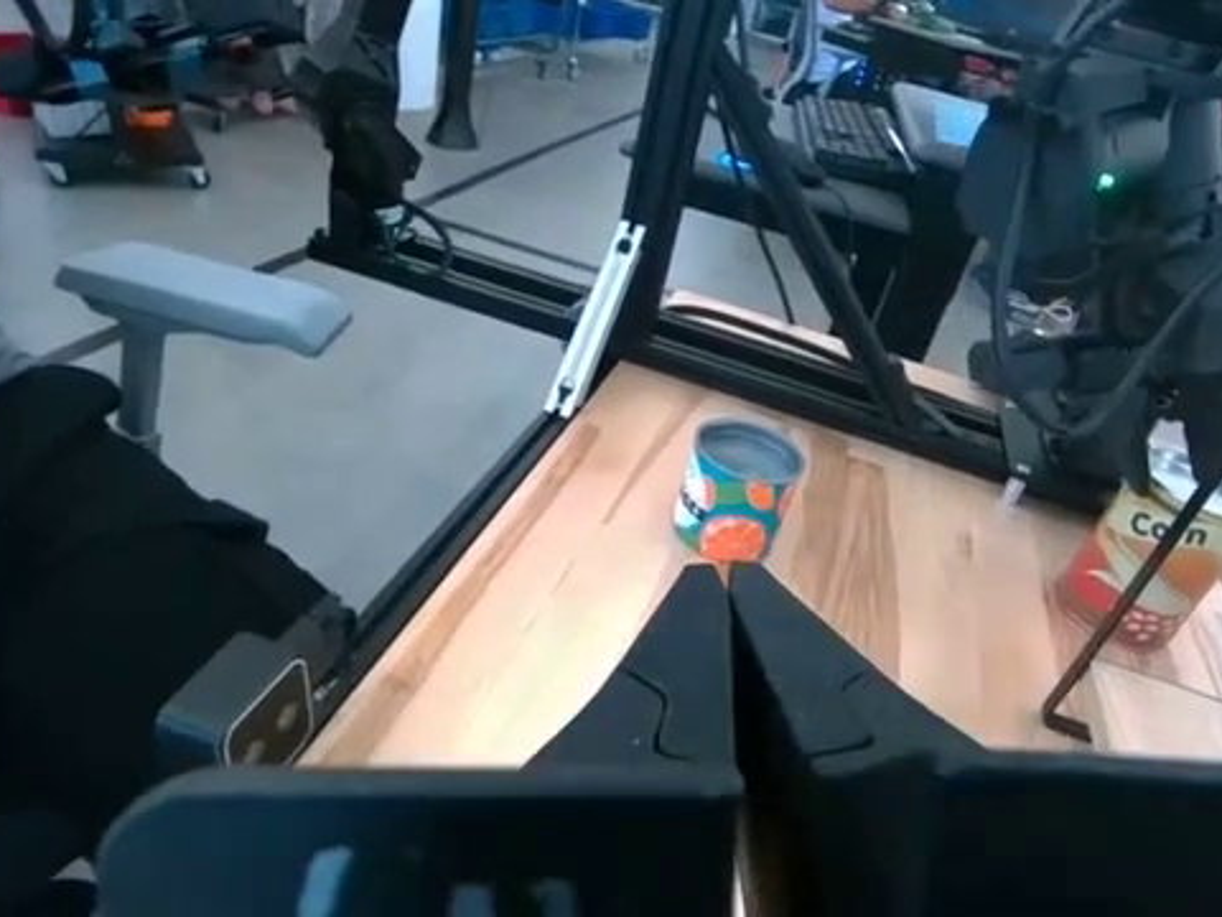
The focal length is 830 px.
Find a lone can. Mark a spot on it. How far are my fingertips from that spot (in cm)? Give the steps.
Where the fingertips would meet: at (706, 606), depth ~ 10.9 cm
Lone can: at (744, 490), depth ~ 44.9 cm
Ahead = object depth - fingertip depth = 44.9 - 10.9 = 34.0 cm
Right of the fingertips ~ 5.4 cm
Down from the fingertips ~ -0.5 cm
Distance = sqrt(ahead**2 + right**2 + down**2) = sqrt(34.0**2 + 5.4**2 + (-0.5)**2) = 34.4 cm
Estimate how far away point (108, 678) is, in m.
0.524
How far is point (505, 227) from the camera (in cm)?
330.4
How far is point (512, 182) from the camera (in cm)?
379.3
